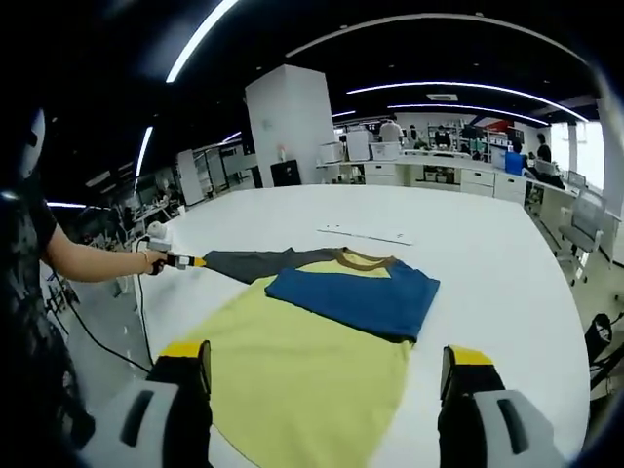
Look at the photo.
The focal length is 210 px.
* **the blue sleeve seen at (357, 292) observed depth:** 355 mm
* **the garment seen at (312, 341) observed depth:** 278 mm
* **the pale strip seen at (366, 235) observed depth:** 553 mm
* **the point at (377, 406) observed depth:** 176 mm
